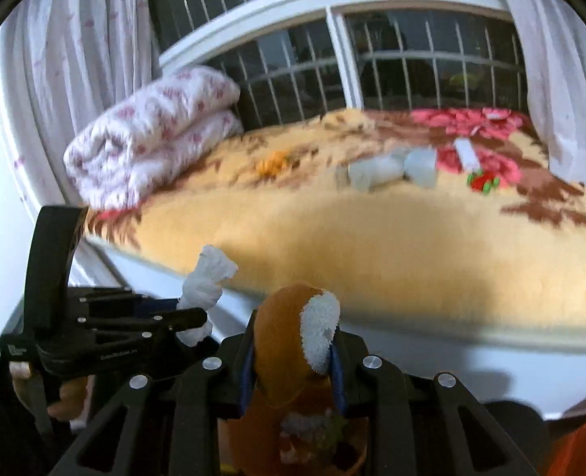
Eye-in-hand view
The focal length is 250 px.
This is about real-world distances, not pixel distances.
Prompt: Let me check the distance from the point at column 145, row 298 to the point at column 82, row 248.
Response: 84.7 cm

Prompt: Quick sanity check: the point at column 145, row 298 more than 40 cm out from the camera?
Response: nope

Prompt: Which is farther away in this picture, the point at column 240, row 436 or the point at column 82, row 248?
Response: the point at column 82, row 248

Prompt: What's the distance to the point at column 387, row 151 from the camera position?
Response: 45.8 cm

